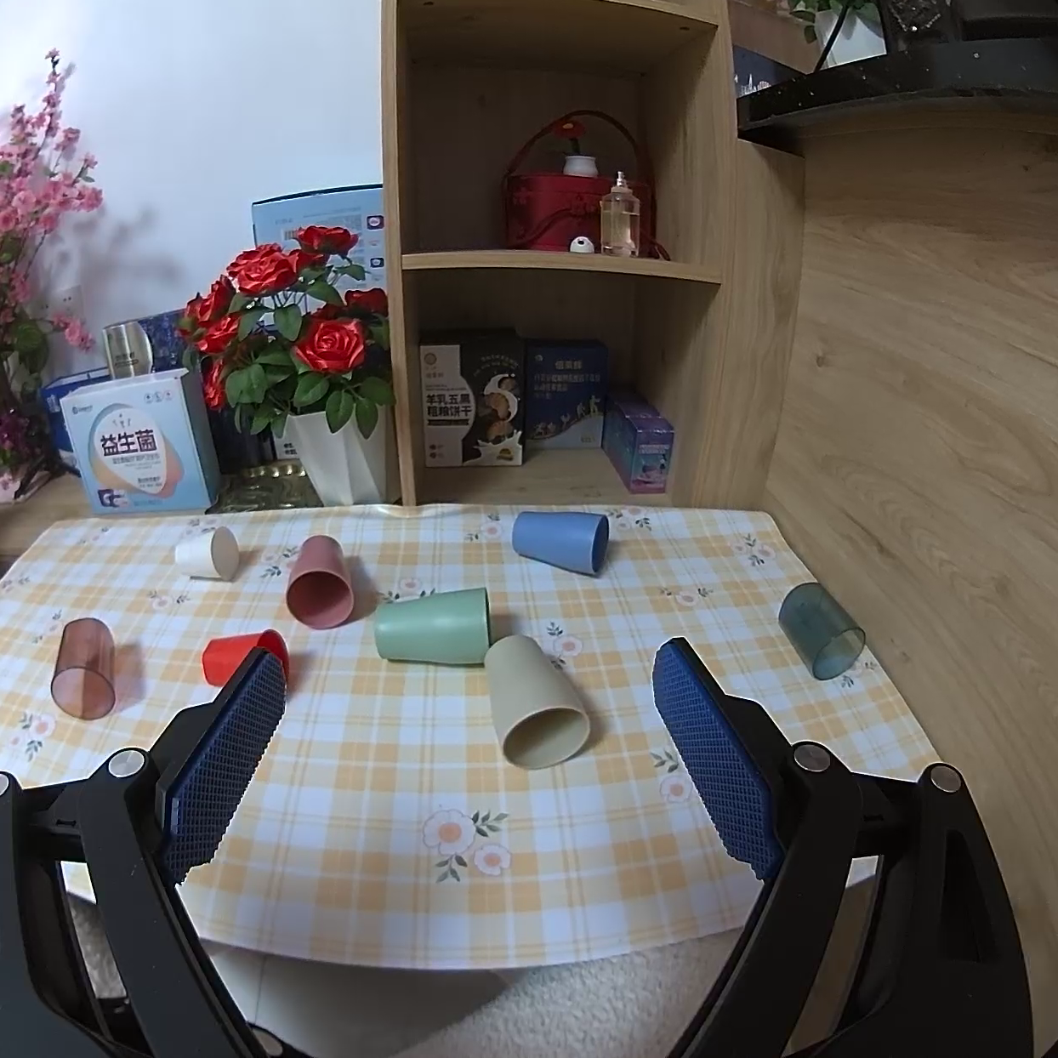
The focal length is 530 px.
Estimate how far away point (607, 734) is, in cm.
41.4
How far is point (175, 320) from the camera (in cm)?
77.1
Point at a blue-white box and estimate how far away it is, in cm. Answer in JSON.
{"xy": [139, 434], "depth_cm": 75.4}
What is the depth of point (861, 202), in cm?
39.2
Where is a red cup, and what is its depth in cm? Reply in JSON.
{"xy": [319, 595], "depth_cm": 56.4}
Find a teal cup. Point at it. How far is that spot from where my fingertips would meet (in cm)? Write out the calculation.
Where the fingertips would meet: pixel (468, 662), depth: about 12.9 cm
Teal cup: pixel (446, 629), depth: about 46.2 cm
Forward = object depth - fingertip depth = 46.2 - 12.9 = 33.3 cm
Right of the fingertips: about -1.6 cm
Down from the fingertips: about 6.3 cm
Straight-line distance = sqrt(forward^2 + right^2 + down^2) = sqrt(33.3^2 + (-1.6)^2 + 6.3^2) = 33.9 cm
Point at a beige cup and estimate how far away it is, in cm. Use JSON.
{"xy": [531, 714], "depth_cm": 36.0}
